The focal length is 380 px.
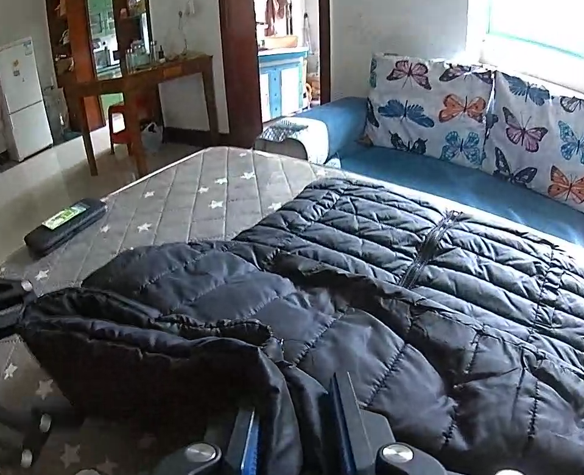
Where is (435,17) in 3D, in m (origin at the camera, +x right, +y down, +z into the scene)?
(0.727, -1.157, 1.617)

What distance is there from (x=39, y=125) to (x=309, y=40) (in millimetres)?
2931

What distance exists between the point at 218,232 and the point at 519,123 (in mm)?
1463

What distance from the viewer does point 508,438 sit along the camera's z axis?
14.9cm

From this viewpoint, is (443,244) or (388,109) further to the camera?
(388,109)

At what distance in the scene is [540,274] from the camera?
1.200 ft

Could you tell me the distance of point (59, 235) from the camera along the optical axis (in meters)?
0.516

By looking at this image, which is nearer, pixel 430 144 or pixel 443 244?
pixel 443 244

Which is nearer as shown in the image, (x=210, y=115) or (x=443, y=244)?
(x=443, y=244)

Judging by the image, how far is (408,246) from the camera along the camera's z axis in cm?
41.2

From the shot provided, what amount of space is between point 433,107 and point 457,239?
1392mm

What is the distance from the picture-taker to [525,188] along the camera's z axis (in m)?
1.419

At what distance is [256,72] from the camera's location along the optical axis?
2.657 m

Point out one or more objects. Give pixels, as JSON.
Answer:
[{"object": "black jacket", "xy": [416, 299]}]

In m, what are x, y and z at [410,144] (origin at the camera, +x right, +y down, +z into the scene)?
(0.553, -0.448, 1.689)

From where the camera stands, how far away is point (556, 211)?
1261 millimetres

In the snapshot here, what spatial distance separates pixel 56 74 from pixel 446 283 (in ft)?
14.500

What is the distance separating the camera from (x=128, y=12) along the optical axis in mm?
2716
